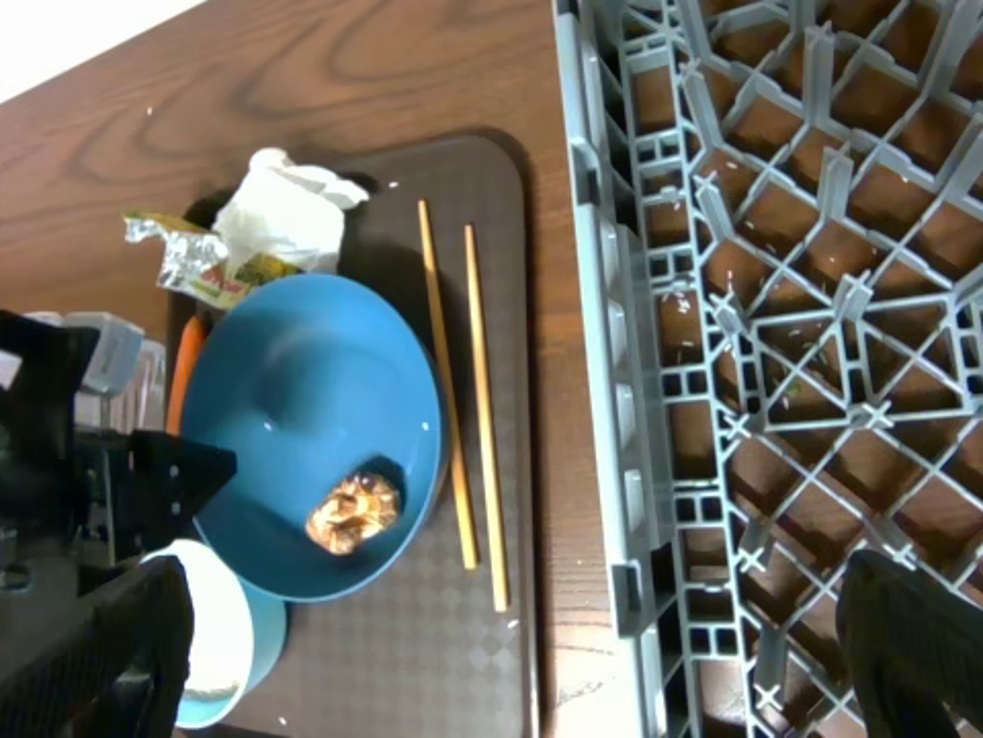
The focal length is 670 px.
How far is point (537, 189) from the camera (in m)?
0.419
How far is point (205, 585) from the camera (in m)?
0.466
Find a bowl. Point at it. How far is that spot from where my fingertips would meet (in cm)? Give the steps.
Where the fingertips would meet: pixel (518, 609), depth ~ 9.5 cm
Bowl: pixel (310, 396), depth ~ 46.8 cm
Ahead = object depth - fingertip depth = 46.8 - 9.5 = 37.3 cm
Right of the fingertips ~ -14.7 cm
Down from the fingertips ~ -1.3 cm
Straight-line distance = sqrt(ahead**2 + right**2 + down**2) = sqrt(37.3**2 + (-14.7)**2 + (-1.3)**2) = 40.1 cm
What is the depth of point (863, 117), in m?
0.340
